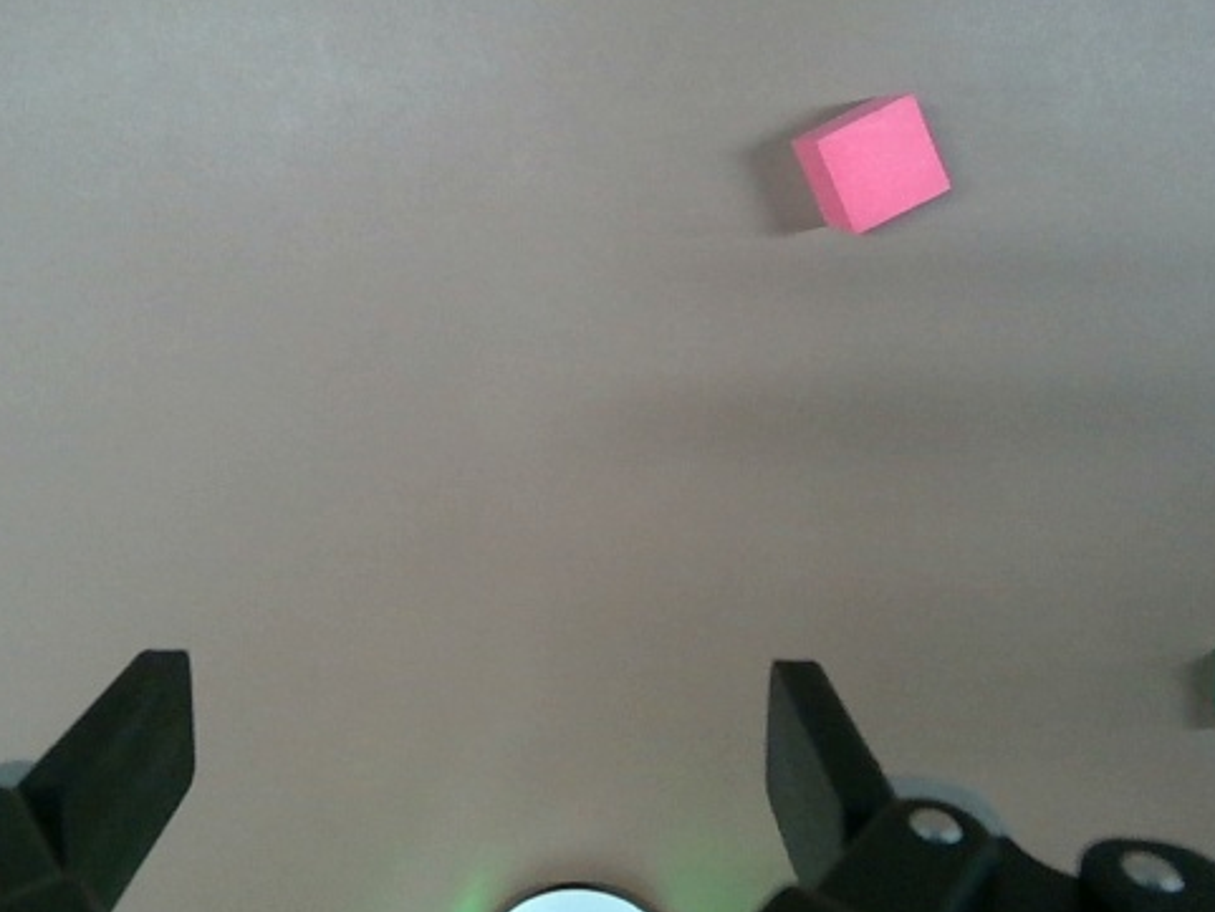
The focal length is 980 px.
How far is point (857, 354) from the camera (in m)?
0.634
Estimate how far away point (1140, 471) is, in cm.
64.6
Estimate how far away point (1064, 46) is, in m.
0.592
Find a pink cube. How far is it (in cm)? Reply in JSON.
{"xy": [870, 157], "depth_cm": 54.8}
